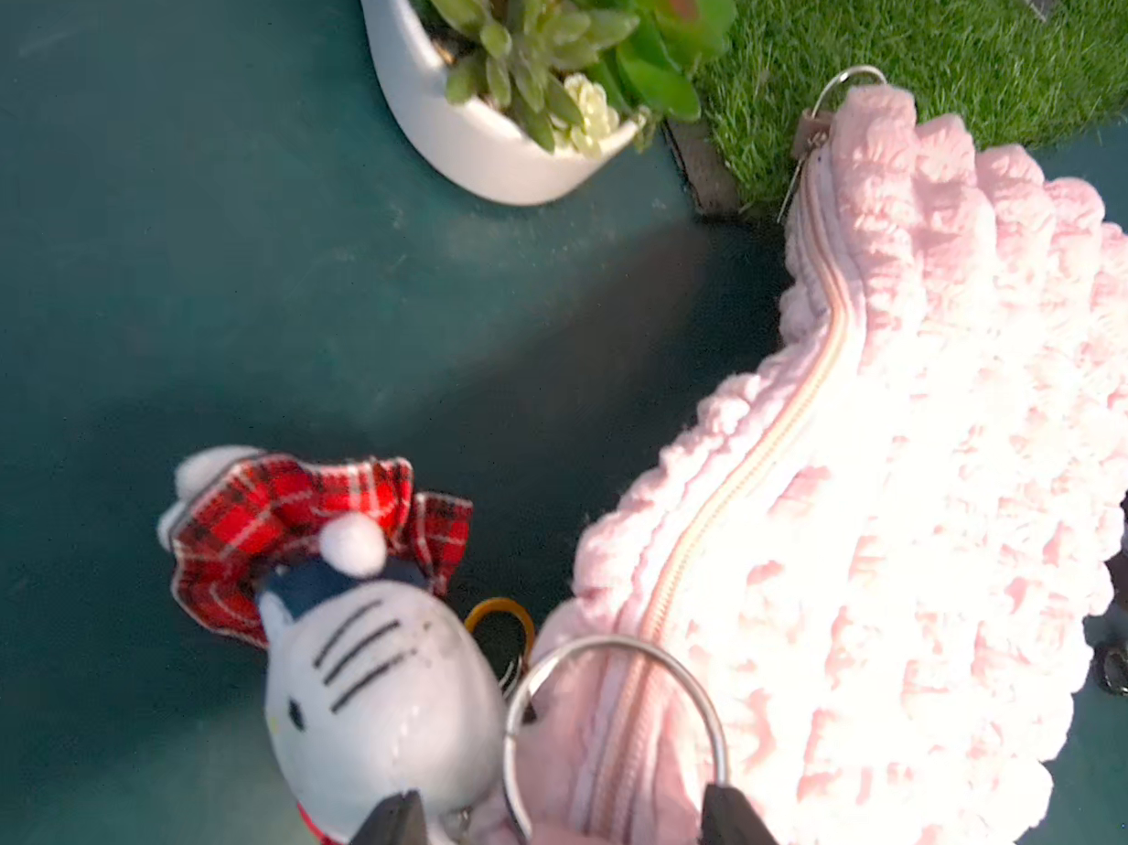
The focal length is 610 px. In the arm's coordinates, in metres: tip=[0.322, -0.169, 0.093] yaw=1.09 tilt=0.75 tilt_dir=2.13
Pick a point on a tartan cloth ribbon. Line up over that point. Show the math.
Tartan cloth ribbon: at (249, 526)
Going straight down, the gripper lands at: (522, 757)
Gap right in the image: about -0.049 m
Gap up in the image: about 0.039 m
Image right, in the arm's axes = (cos(yaw), sin(yaw)) = (cos(1.09), sin(1.09)) = (0.462, 0.887)
Image up, in the arm's axes = (-sin(yaw), cos(yaw)) = (-0.887, 0.462)
Move = gap right * image right + gap up * image up = -0.049 * (0.462, 0.887) + 0.039 * (-0.887, 0.462) = (-0.057, -0.025) m
Target = tip + move = (0.322, -0.169) + (-0.057, -0.025) = (0.265, -0.194) m
Distance to move = sqrt((-0.057)^2 + (-0.025)^2) = 0.062 m
Lined up before the move (within 0.02 m)? 0.062 >= 0.02, so no
